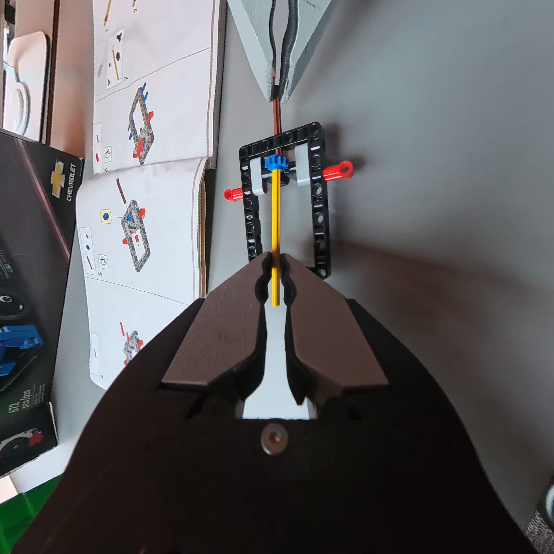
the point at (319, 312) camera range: 0.089 m
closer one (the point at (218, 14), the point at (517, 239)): The point at (517, 239)
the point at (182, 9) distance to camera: 0.200 m
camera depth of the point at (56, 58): 0.324 m
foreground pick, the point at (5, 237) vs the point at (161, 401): The point at (161, 401)
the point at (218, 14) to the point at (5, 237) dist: 0.323 m
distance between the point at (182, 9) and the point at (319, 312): 0.284 m
